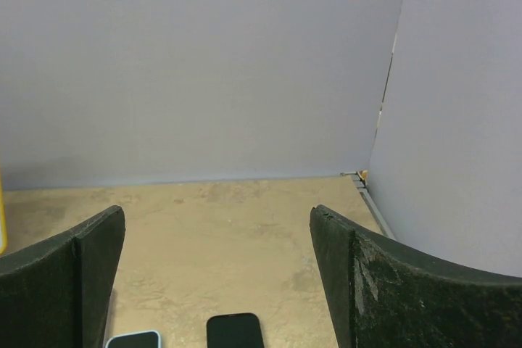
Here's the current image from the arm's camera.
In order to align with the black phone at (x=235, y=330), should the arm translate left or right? Right
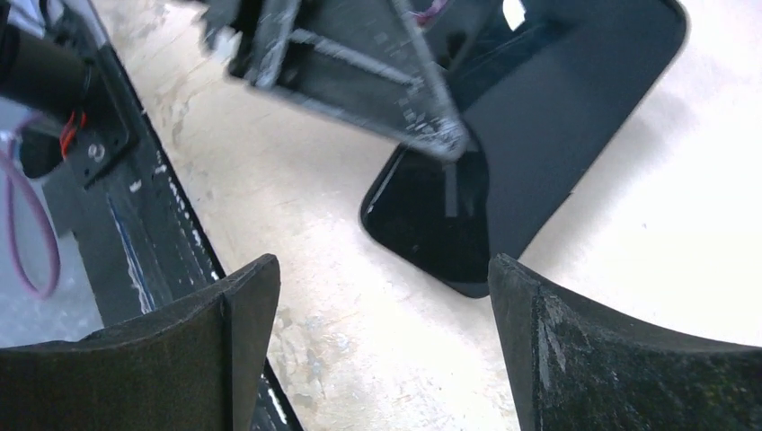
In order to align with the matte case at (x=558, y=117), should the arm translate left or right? Right
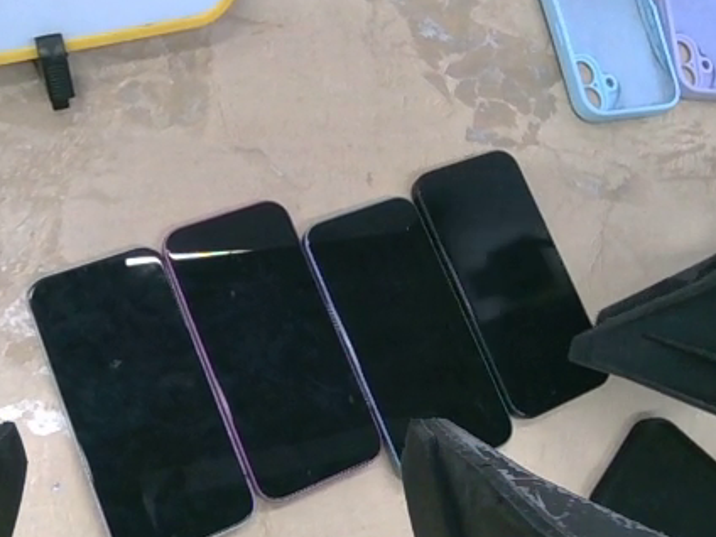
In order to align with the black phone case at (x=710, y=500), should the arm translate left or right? Right
